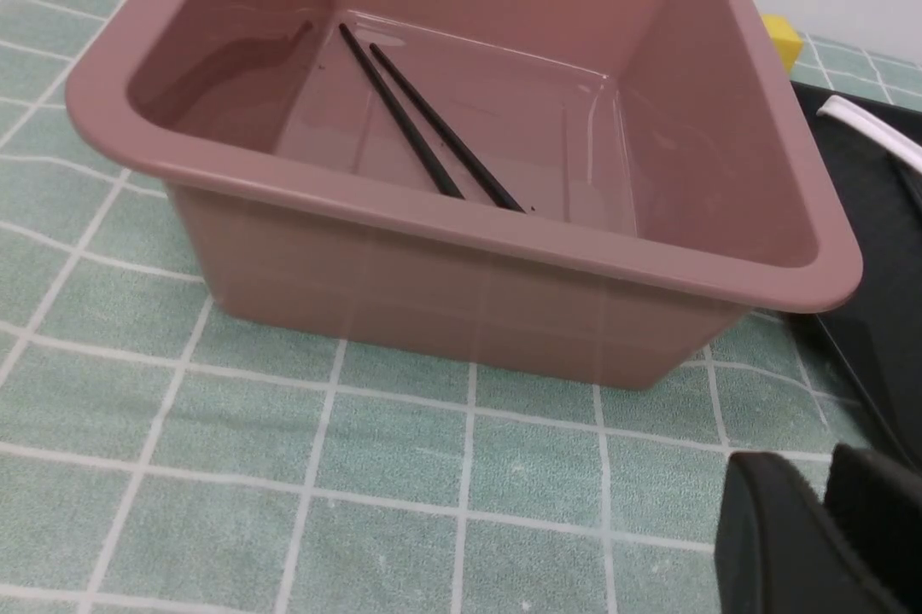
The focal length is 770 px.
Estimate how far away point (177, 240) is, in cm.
28.8
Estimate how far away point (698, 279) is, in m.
0.214
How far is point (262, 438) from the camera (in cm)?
24.1
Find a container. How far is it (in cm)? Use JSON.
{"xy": [469, 223], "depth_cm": 20.3}
